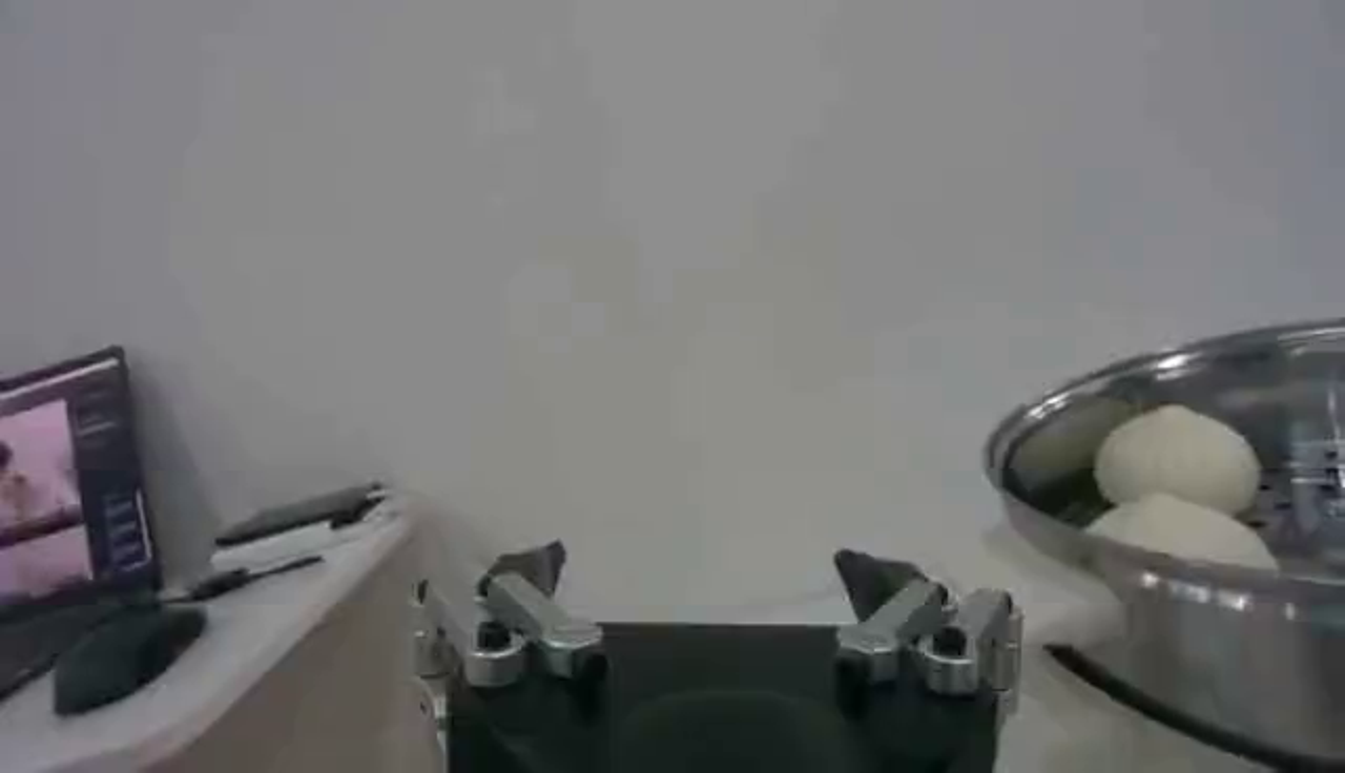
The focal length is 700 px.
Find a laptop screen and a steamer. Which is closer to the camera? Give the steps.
Laptop screen: pixel (74, 484), depth ≈ 70.4 cm
Steamer: pixel (1240, 648), depth ≈ 23.4 cm
Comparison: 23.4 < 70.4
Closer to the camera: steamer
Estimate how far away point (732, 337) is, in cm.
67.8
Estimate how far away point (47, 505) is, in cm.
70.6
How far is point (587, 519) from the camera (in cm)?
72.5
